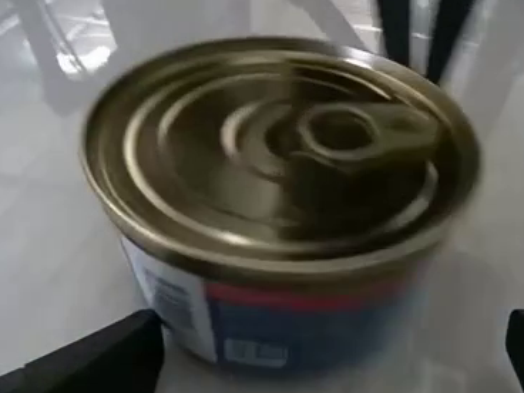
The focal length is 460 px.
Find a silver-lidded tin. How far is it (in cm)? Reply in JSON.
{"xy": [281, 153], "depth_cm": 9.4}
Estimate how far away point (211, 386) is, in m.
0.107
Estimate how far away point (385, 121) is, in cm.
9.6
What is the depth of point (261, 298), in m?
0.079
